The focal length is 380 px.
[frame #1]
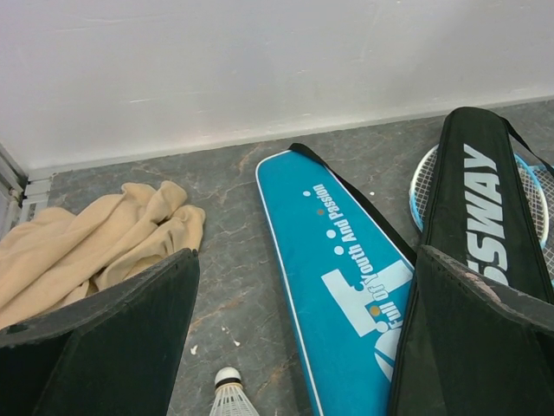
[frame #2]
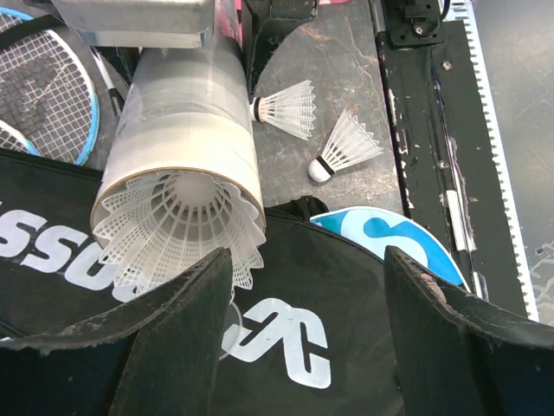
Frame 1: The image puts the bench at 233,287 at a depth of 46.9 cm.
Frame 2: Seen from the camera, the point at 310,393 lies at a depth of 34.5 cm.
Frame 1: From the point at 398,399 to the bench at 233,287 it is 22.6 cm.
